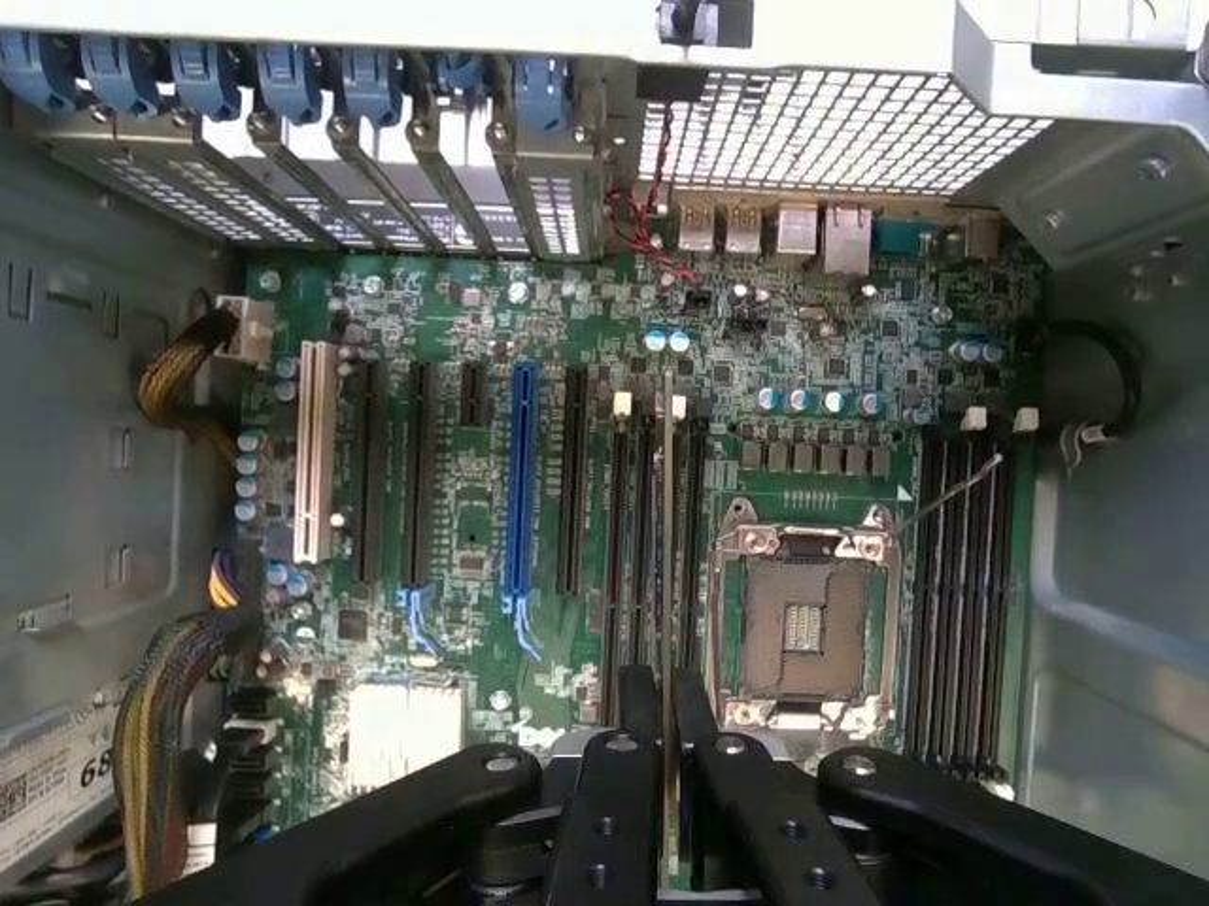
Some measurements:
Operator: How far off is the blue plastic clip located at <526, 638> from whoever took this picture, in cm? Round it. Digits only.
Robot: 30
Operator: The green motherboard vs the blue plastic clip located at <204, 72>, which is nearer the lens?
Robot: blue plastic clip
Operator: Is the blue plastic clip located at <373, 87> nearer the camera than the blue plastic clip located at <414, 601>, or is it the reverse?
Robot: blue plastic clip located at <373, 87>
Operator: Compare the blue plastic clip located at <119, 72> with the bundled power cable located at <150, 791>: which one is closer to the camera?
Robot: blue plastic clip
